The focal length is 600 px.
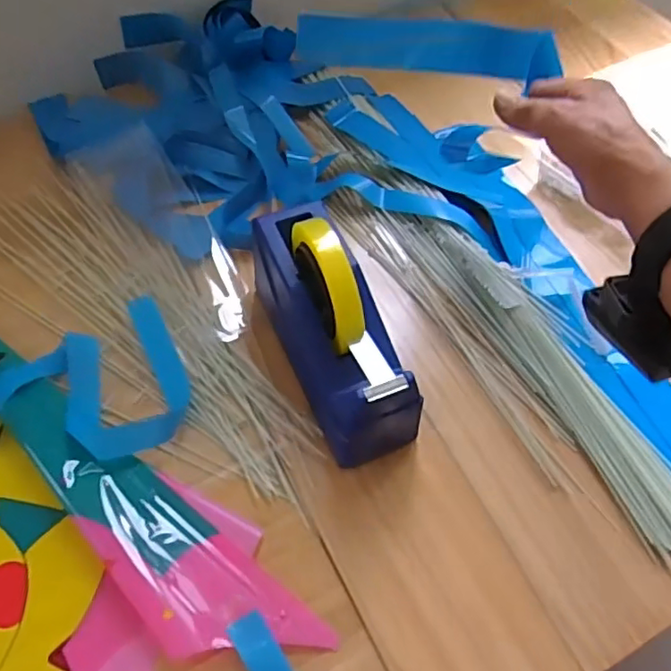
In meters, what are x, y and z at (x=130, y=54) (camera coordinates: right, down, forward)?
(-0.250, -0.343, 0.736)

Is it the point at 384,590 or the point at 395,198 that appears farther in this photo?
the point at 395,198

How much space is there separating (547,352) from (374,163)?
286 mm

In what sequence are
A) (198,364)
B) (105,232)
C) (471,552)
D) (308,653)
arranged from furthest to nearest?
(105,232), (198,364), (471,552), (308,653)

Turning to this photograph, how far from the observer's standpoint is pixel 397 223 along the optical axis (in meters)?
0.622

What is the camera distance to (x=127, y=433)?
19.22 inches

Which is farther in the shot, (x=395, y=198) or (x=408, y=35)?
(x=395, y=198)

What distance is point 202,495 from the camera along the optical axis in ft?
1.537

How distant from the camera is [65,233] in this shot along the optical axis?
612mm

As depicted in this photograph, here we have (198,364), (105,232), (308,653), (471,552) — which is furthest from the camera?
(105,232)

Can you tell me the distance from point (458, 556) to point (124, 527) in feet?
0.813

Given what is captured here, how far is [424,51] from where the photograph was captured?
0.539 m

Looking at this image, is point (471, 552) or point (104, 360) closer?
point (471, 552)

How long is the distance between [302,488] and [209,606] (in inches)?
4.24

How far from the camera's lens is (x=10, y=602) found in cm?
42.5

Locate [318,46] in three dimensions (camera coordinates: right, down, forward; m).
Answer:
(-0.016, -0.265, 0.552)

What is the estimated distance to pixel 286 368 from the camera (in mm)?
538

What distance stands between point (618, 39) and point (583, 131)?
0.575 meters

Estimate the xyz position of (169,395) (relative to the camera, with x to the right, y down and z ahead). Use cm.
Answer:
(-14.1, 5.1, 51.2)

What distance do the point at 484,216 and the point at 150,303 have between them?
1.111ft

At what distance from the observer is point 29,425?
481 millimetres

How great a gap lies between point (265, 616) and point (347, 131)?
0.513 meters

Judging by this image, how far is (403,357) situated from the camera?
0.541 metres
